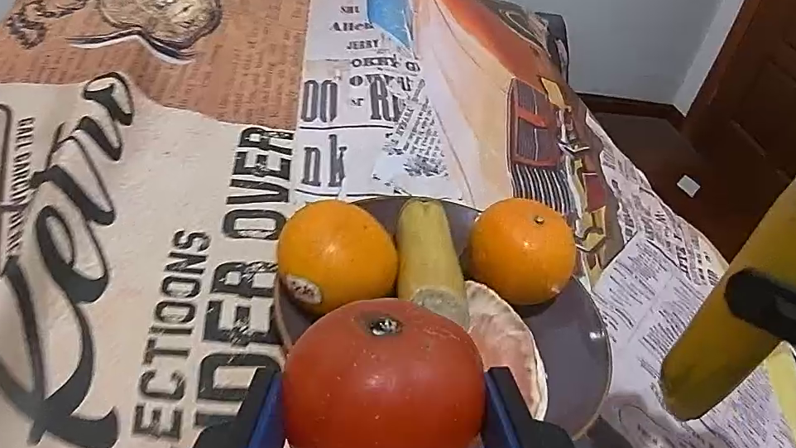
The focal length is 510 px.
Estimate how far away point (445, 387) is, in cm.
10.3
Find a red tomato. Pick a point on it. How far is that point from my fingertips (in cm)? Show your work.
Where the fingertips would meet: at (385, 383), depth ≈ 13.1 cm
Red tomato: at (382, 380), depth ≈ 10.0 cm
Forward = object depth - fingertip depth = 10.0 - 13.1 = -3.1 cm
Right of the fingertips ≈ 0.0 cm
Down from the fingertips ≈ -0.9 cm
Straight-line distance = sqrt(forward^2 + right^2 + down^2) = sqrt((-3.1)^2 + 0.0^2 + (-0.9)^2) = 3.2 cm
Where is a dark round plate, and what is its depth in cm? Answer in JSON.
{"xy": [566, 328], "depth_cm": 29.8}
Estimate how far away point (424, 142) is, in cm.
40.8
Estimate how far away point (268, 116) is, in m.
0.396
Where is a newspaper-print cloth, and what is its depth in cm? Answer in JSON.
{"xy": [33, 294], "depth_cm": 21.9}
